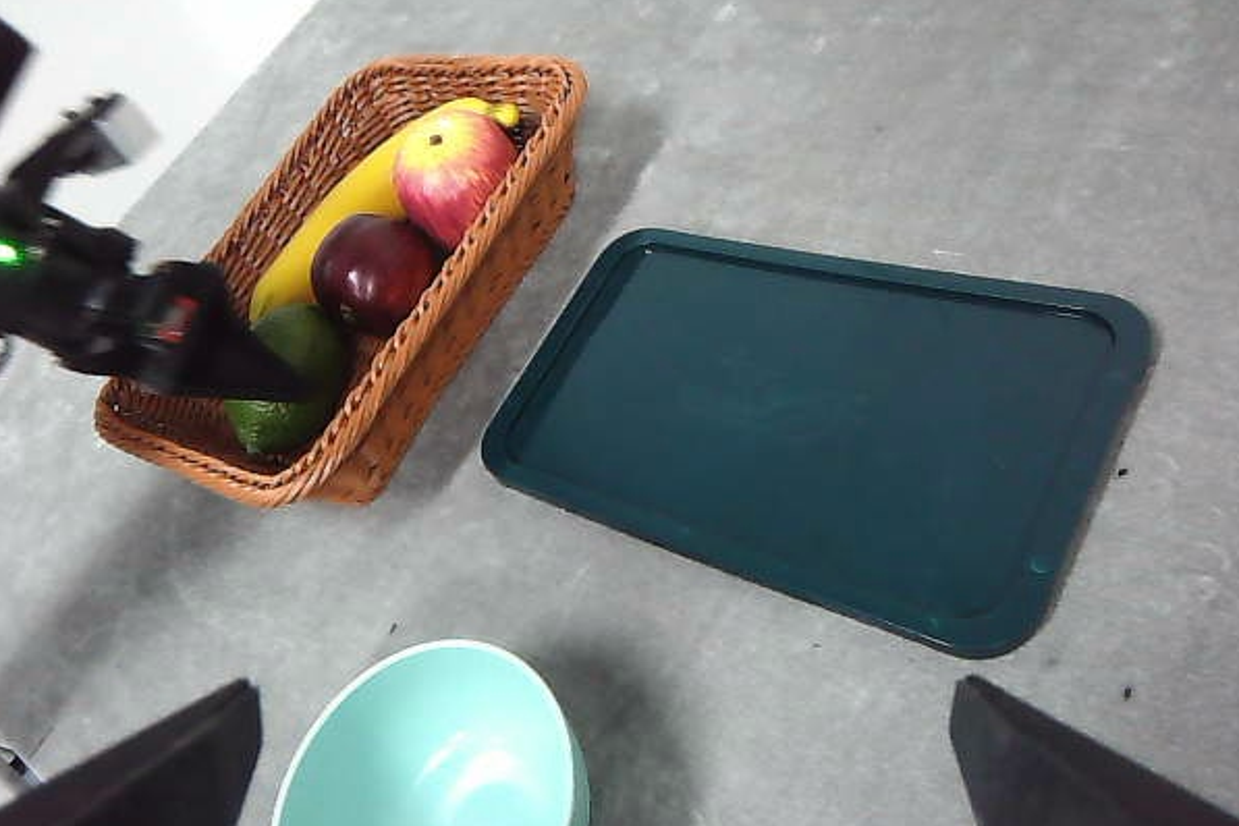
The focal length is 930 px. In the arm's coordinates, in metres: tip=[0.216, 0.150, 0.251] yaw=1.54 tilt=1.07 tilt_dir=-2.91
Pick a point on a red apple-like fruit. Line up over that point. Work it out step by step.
Red apple-like fruit: pixel (453, 169)
Spot straight below the gripper: below the image
Gap right in the image ≈ -0.149 m
Gap up in the image ≈ 0.372 m
Image right, in the arm's axes = (cos(yaw), sin(yaw)) = (cos(1.54), sin(1.54)) = (0.031, 1.000)
Image up, in the arm's axes = (-sin(yaw), cos(yaw)) = (-1.000, 0.031)
Move = gap right · image right + gap up · image up = -0.149 · (0.031, 1.000) + 0.372 · (-1.000, 0.031) = (-0.377, -0.137) m
New position = tip + move = (0.216, 0.150) + (-0.377, -0.137) = (-0.161, 0.013) m
Distance to move = √((-0.377)² + (-0.137)²) = 0.401 m
Lined up to begin with (within 0.02 m)? 0.401 ≥ 0.02, so no
